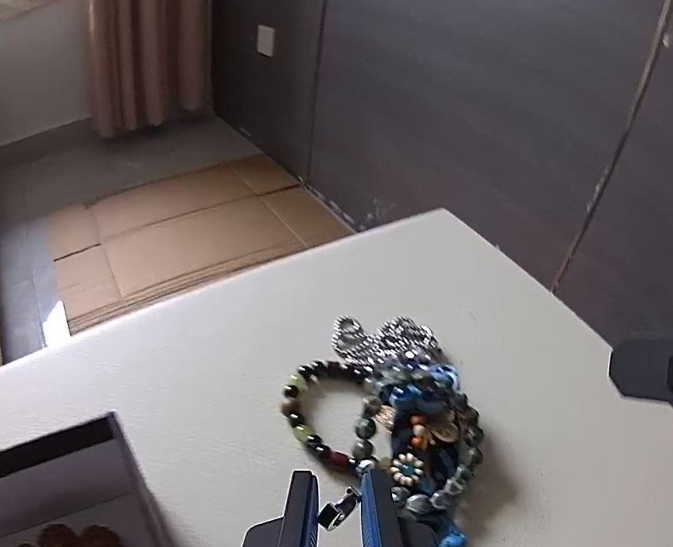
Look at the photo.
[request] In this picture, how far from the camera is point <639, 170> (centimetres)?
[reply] Around 51 centimetres.
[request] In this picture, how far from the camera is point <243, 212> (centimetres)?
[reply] Around 115 centimetres.
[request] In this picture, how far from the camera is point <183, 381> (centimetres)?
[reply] Around 22 centimetres.
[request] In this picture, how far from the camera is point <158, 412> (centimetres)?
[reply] Around 21 centimetres.
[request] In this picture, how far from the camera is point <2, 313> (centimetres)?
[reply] Around 82 centimetres.
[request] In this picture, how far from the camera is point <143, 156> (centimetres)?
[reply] Around 138 centimetres.
